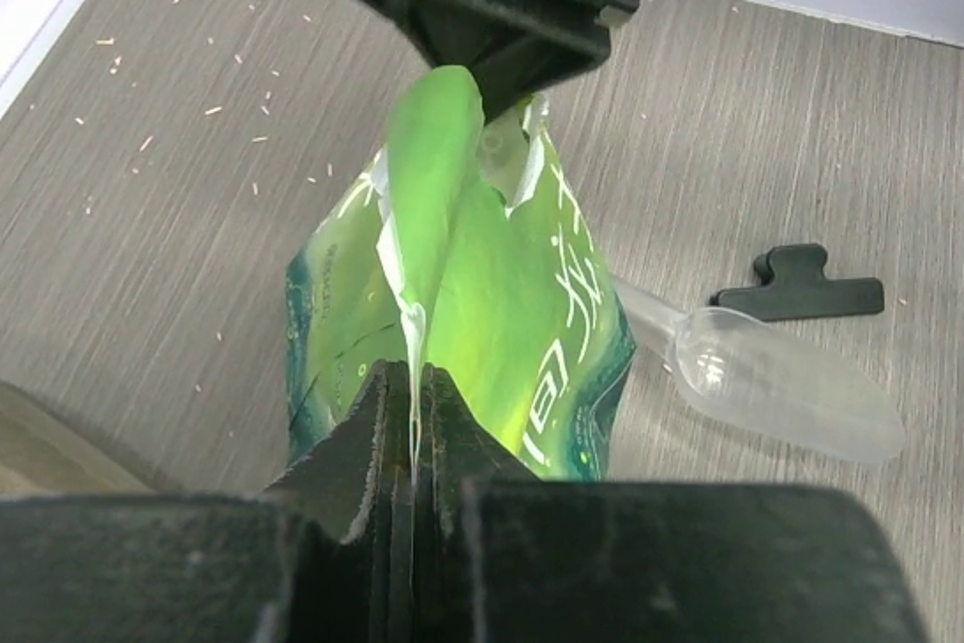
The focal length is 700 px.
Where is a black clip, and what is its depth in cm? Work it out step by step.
Location: (797, 292)
Endpoints: (794, 246), (799, 318)
Size in pixels = sqrt((799 - 794)^2 + (318 - 246)^2) = 72 px
Physical size: about 4.4 cm
Depth = focal length * physical size / size in pixels = 700 * 4.4 / 72 = 42.8 cm
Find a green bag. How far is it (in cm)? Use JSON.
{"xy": [518, 304], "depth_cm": 19.5}
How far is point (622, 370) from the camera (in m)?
0.282
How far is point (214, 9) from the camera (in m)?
0.537
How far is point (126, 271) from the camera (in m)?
0.454
